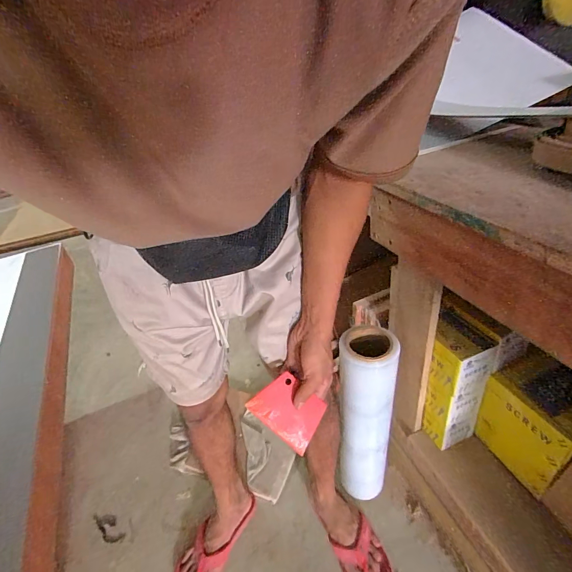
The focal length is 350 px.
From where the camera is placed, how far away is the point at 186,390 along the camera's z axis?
62.2 cm

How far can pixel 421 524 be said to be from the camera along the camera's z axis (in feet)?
2.845

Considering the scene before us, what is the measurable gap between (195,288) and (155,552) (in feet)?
2.520

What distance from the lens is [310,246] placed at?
48.4cm

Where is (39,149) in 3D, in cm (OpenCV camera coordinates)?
(-15.0, -8.3, 21.2)

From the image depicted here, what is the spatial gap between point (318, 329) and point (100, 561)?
2.912 ft

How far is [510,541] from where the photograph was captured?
66.6 centimetres

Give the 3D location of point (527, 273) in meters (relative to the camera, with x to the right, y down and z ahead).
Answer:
(0.261, -0.013, 0.378)

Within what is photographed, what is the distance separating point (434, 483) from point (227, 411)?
1.640 feet

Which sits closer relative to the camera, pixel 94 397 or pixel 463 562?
pixel 463 562

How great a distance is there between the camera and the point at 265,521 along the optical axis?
35.25 inches

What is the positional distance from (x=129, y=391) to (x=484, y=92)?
1445 mm

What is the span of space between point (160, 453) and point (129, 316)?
2.418ft

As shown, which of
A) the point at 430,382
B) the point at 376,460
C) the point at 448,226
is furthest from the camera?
the point at 376,460

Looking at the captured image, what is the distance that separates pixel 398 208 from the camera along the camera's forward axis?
545 mm

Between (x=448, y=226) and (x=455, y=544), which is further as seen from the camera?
(x=455, y=544)

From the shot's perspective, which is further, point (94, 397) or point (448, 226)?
point (94, 397)

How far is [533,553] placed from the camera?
65.3 cm

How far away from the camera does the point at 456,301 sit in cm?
72.2

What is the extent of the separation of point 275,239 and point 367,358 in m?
0.318

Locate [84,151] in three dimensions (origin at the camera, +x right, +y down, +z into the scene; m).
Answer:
(-0.129, -0.085, 0.223)

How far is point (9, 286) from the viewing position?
1.191 m

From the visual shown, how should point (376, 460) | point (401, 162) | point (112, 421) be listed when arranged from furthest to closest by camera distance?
1. point (112, 421)
2. point (376, 460)
3. point (401, 162)
